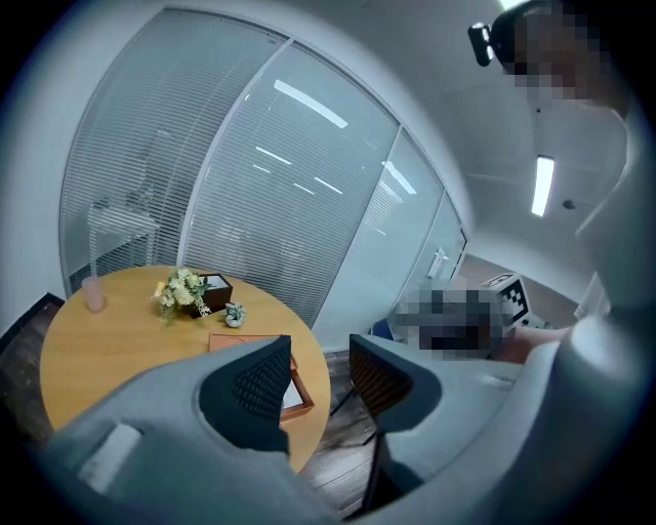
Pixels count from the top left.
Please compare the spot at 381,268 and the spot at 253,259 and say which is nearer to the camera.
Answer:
spot at 253,259
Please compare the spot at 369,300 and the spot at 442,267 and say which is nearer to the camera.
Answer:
spot at 369,300
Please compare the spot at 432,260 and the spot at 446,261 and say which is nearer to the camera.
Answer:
spot at 432,260
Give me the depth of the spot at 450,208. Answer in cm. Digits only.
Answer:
188
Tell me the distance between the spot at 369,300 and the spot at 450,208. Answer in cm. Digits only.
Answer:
186
